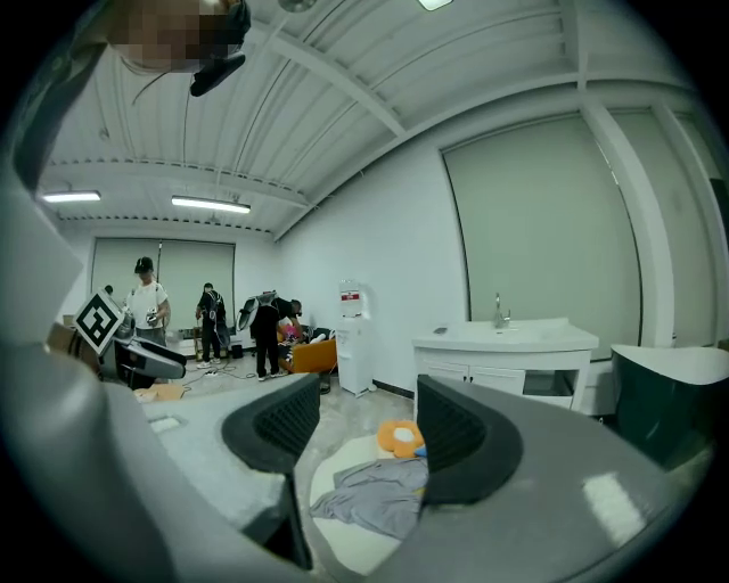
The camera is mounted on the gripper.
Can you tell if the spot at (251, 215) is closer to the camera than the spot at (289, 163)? no
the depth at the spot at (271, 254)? I'd estimate 384 cm.
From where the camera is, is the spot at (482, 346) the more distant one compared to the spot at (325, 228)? no
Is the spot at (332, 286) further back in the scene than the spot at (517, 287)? yes
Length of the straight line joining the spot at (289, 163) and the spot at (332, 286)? 179 cm or so.
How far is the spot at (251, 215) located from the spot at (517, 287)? Roughly 424 cm.
